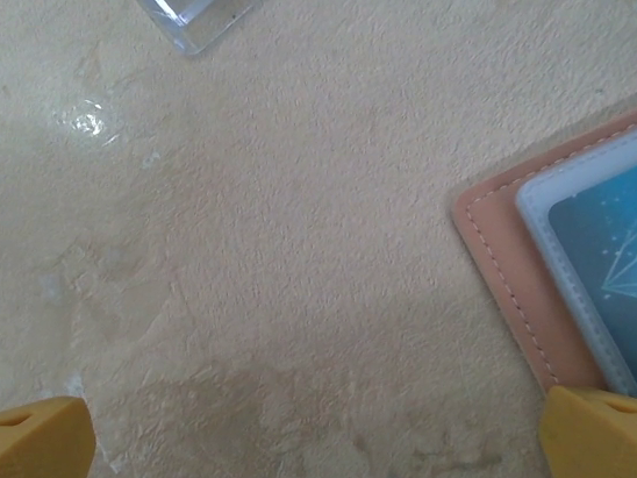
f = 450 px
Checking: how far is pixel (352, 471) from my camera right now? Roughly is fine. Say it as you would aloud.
four inches
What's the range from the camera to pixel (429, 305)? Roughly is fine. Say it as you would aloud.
four inches
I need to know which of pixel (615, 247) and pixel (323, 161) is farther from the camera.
pixel (323, 161)
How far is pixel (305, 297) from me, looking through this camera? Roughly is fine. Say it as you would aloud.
four inches
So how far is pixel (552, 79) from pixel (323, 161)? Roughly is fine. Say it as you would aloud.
two inches
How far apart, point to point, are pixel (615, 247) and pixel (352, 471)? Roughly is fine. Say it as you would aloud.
three inches
